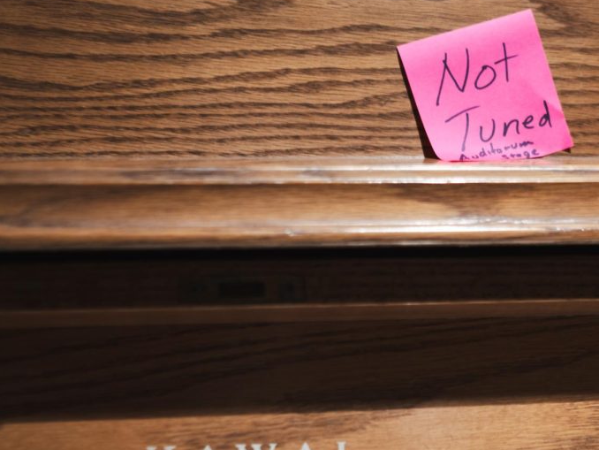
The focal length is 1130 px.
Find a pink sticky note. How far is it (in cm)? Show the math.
Location: (486, 92)
Endpoints: (401, 45), (571, 142)
Apparent size = √((571 - 401)² + (142 - 45)²) = 196 px
Real size ≈ 10.7 cm
Distance from the camera = focal length · real size / apparent size = 1130 · 10.7 / 196 = 61.7 cm
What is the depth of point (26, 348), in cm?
53.2
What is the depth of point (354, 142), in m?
0.62
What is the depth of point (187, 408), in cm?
54.7
